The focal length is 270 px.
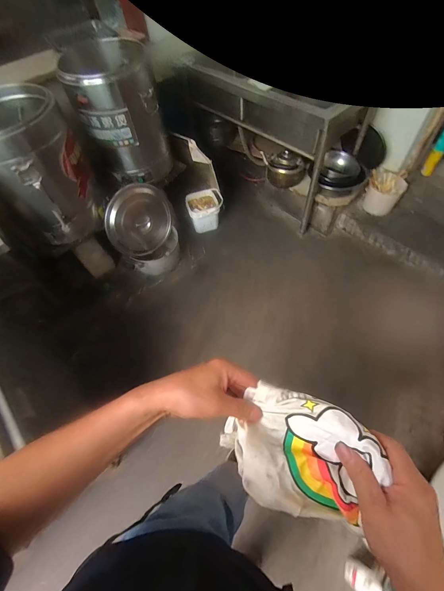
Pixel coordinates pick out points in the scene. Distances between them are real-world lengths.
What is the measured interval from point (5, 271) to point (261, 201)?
1.617 metres

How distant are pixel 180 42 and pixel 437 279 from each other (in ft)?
6.947

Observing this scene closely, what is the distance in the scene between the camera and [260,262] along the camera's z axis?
5.828ft

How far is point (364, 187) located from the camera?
1.714 m

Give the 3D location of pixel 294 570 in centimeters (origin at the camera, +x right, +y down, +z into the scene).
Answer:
(27.3, 104.3, 104.0)

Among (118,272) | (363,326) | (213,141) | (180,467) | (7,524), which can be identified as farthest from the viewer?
(213,141)

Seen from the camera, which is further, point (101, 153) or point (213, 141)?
point (213, 141)

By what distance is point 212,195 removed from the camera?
1.916 meters

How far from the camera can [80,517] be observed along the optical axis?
115.6cm

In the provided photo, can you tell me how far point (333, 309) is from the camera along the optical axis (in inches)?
60.22

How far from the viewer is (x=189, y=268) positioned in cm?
180.7

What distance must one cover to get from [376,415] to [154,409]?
133.5cm

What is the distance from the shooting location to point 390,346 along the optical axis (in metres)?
1.369

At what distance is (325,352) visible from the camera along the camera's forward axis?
4.881ft

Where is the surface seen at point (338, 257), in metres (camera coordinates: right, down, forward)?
(0.745, -0.246, 1.761)

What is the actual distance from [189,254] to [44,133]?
0.993m

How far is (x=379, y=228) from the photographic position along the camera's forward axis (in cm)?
181.0

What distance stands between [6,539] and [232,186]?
219.0 centimetres

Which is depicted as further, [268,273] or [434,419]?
[268,273]

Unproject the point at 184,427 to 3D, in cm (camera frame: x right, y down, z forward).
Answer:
(-17.6, 62.0, 128.9)

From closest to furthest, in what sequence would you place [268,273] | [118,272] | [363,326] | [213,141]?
[363,326] < [268,273] < [118,272] < [213,141]

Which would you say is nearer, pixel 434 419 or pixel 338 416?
pixel 338 416

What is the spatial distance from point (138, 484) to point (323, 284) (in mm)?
1408
